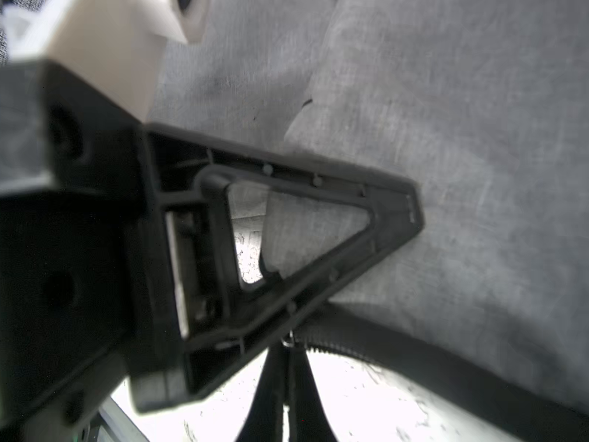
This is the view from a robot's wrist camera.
**Question:** What's the distance from my viewpoint to the grey laptop bag at (497,154)?
1. 1.8 cm 2. 3.8 cm 3. 16.3 cm 4. 7.8 cm
**Answer:** 4. 7.8 cm

**Question:** How much distance separates the camera from the surface at (463,182)?
1. 8.0 cm 2. 12.9 cm 3. 3.1 cm 4. 4.9 cm
**Answer:** 1. 8.0 cm

**Question:** depth from camera for the surface at (519,182)
1. 12.7 cm 2. 21.3 cm 3. 35.8 cm 4. 7.6 cm
**Answer:** 4. 7.6 cm

